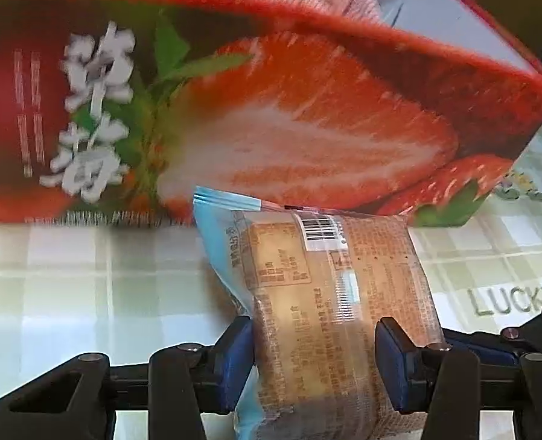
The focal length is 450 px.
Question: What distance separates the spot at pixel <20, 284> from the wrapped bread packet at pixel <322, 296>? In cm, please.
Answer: ~14.0 centimetres

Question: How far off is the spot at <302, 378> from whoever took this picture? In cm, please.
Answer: ~13.9 centimetres

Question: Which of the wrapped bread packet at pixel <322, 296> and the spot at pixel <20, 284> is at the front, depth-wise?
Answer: the wrapped bread packet

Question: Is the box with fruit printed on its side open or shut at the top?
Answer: Open at the top

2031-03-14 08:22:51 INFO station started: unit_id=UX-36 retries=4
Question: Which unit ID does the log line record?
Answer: UX-36

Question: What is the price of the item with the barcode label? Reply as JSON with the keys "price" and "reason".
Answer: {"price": null, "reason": "The photo doesn't show what it costs."}

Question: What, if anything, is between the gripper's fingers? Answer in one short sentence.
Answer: A brown item in a clear plastic wrapper is between the fingers.

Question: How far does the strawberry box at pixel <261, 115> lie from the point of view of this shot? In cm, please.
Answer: ~18.8 centimetres

